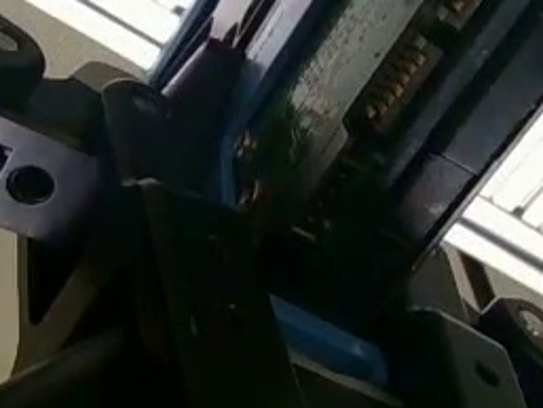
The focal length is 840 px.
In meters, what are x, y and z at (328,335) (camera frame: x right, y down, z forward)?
(0.007, 0.017, 0.110)

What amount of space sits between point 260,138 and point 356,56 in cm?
2.3

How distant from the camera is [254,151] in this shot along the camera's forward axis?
129mm

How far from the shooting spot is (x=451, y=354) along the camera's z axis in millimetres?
101

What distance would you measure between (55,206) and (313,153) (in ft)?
0.115

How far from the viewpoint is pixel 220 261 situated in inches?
3.63

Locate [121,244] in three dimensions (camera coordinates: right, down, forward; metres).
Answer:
(-0.017, 0.004, 0.094)

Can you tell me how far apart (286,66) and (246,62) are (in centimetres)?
1.5

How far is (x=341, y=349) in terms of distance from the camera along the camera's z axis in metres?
0.109

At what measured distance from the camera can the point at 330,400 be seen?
0.095 m

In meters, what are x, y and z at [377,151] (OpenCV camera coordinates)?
(0.014, -0.007, 0.110)

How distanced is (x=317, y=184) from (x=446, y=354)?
0.088 feet

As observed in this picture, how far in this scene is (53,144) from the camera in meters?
0.106

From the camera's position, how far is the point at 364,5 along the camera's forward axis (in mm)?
118

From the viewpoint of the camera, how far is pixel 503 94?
0.105 metres

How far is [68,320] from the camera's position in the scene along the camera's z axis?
96 mm

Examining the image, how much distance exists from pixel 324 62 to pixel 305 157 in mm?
16

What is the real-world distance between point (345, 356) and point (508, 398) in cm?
2.1
